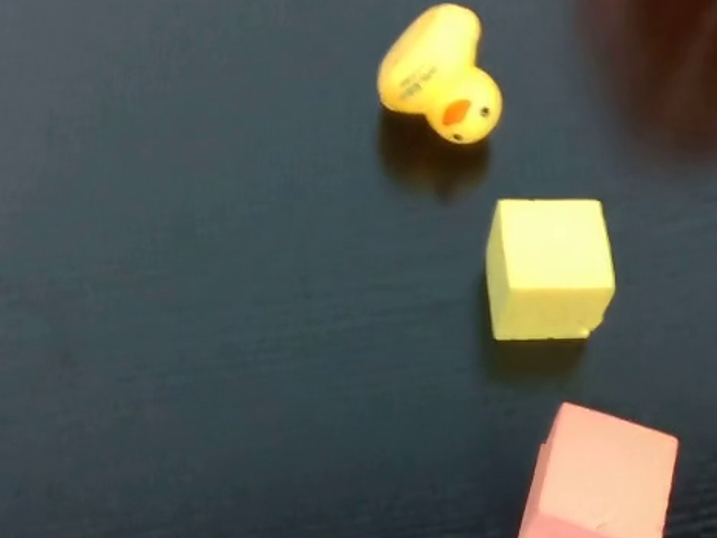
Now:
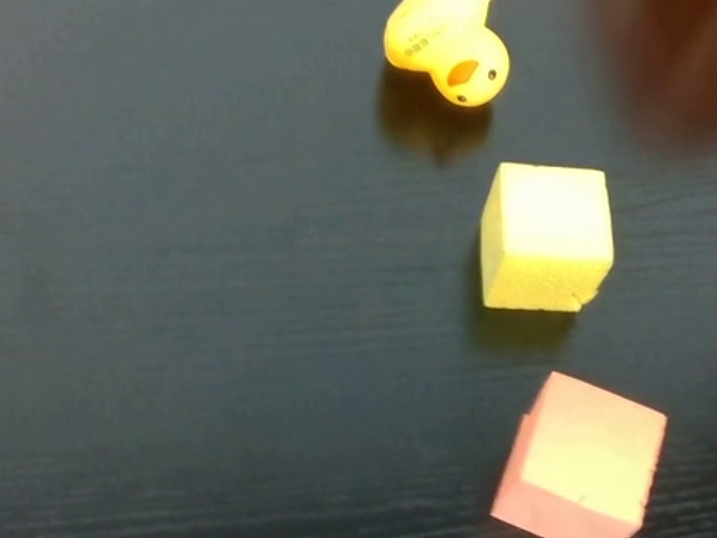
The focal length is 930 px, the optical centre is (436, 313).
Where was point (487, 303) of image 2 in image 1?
[497, 336]
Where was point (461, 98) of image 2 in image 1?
[457, 136]
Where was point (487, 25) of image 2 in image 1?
[476, 64]
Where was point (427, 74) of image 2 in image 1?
[422, 116]
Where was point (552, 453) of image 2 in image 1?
[570, 484]
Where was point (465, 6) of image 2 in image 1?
[453, 49]
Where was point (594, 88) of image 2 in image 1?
[589, 115]
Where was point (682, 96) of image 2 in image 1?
[676, 115]
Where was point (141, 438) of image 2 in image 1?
[174, 493]
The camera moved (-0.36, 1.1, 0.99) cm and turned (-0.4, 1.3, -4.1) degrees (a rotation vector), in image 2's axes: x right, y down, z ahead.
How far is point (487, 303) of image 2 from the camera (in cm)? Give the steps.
Same point in image 1: (497, 336)
Lens distortion: small
With the camera's turn undone = (497, 336) rotated by (0.4, -1.3, 4.1) degrees = (474, 333)
Disparity in y = 333 - 303 = 30 px
Pixels from centre = 333 - 313 = 20 px
Depth = (focal length * move down - pixels from centre * move ahead) / disparity = (930 * 1.1 - 20 * 0.99) / 30 = (1023 - 19.8) / 30 = 1003.2 / 30 = 33.4 cm
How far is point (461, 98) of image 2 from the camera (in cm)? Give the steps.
Same point in image 1: (457, 136)
Lens distortion: small
With the camera's turn undone = (457, 136) rotated by (0.4, -1.3, 4.1) degrees = (449, 131)
Disparity in y = 131 - 98 = 33 px
Pixels from centre = 131 - 313 = -182 px
Depth = (focal length * move down - pixels from centre * move ahead) / disparity = (930 * 1.1 - (-182) * 0.99) / 33 = (1023 - (-180.18)) / 33 = 1203.18 / 33 = 36.5 cm
